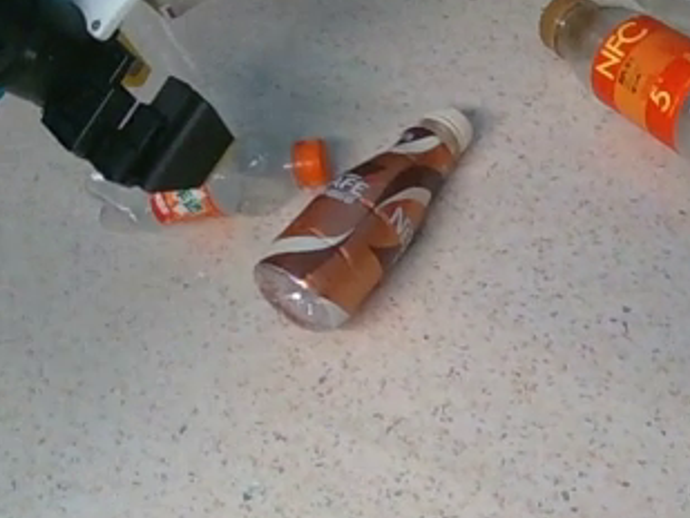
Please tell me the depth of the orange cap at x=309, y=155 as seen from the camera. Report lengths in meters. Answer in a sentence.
I'd estimate 0.554m.

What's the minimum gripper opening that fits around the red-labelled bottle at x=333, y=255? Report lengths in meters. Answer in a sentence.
My estimate is 0.055m.

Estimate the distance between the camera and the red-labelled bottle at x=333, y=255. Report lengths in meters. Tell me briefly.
Somewhere near 0.466m.

